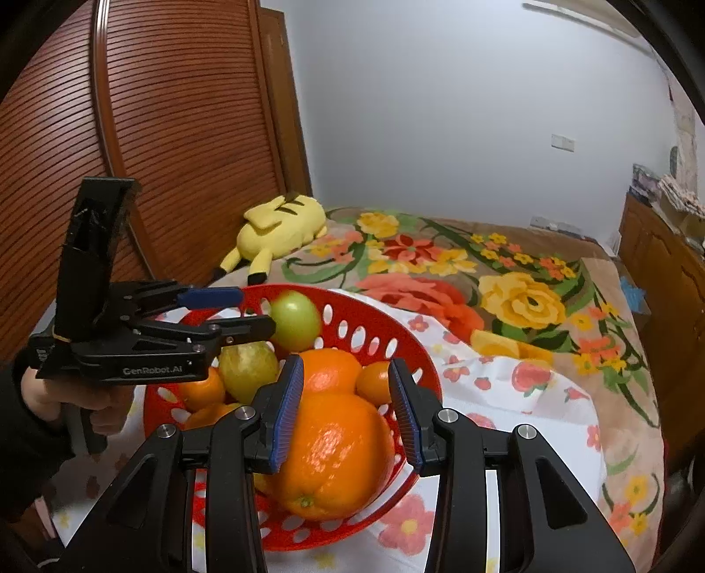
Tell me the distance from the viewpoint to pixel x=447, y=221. 1160 mm
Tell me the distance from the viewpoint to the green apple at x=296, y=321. 243 mm
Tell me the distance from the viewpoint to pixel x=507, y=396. 389 mm
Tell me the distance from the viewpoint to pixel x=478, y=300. 749 mm
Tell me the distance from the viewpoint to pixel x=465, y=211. 1764 mm
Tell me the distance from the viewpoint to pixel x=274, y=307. 248 mm
